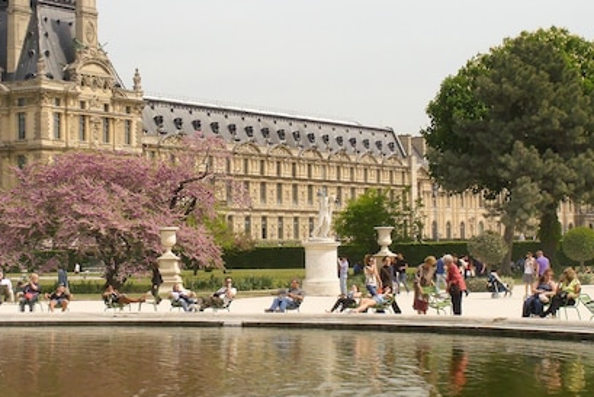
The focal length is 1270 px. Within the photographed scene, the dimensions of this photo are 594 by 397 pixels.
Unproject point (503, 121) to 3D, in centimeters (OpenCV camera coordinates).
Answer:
(764, -285, 4712)

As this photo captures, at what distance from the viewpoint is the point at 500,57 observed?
48.1m

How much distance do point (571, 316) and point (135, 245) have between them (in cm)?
1751

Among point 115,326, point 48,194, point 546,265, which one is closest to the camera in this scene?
point 115,326

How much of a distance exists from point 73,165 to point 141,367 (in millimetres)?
24785

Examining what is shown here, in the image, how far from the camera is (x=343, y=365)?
16562 mm

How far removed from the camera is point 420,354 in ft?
59.0

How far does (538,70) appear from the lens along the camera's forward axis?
4770 cm

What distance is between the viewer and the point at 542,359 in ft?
55.8

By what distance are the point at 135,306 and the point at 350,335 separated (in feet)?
34.4

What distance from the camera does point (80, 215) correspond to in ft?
125

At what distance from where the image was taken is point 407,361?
55.8ft

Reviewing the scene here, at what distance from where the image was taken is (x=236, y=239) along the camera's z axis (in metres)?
60.7

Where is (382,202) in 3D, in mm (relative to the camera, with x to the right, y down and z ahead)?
(4767, 242, 70620)

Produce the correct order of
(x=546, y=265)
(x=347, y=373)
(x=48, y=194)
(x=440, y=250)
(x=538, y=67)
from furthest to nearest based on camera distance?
1. (x=440, y=250)
2. (x=538, y=67)
3. (x=48, y=194)
4. (x=546, y=265)
5. (x=347, y=373)

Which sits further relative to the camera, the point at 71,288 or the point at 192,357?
the point at 71,288

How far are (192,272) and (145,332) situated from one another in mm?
31283

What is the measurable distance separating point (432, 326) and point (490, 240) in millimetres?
21229

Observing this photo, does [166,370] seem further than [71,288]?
No

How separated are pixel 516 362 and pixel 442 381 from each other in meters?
2.20

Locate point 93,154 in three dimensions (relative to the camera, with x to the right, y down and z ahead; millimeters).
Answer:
(-7027, -1505, 43633)

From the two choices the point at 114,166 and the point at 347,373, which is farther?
the point at 114,166

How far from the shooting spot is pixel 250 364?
55.1 ft
